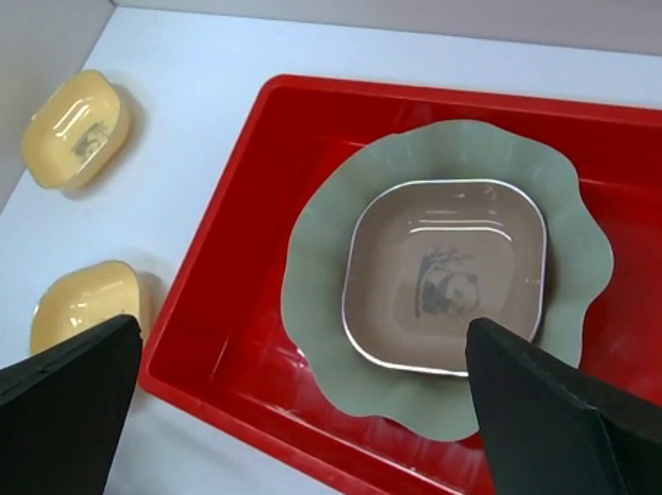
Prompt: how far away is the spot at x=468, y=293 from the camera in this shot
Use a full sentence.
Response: Looking through the camera, the spot at x=468, y=293 is about 0.422 meters away.

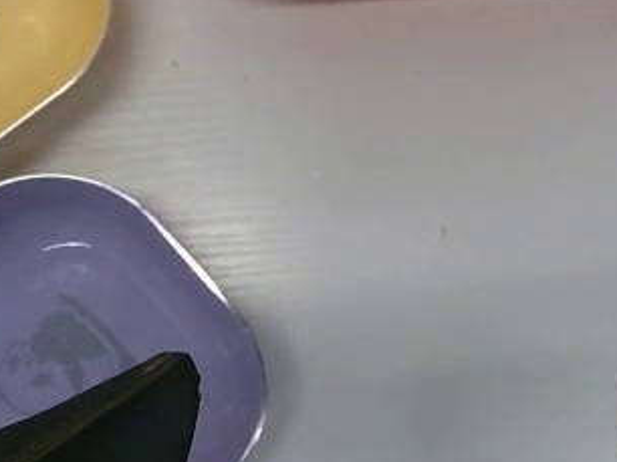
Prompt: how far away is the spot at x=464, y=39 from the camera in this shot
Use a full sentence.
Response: Looking through the camera, the spot at x=464, y=39 is about 0.373 meters away.

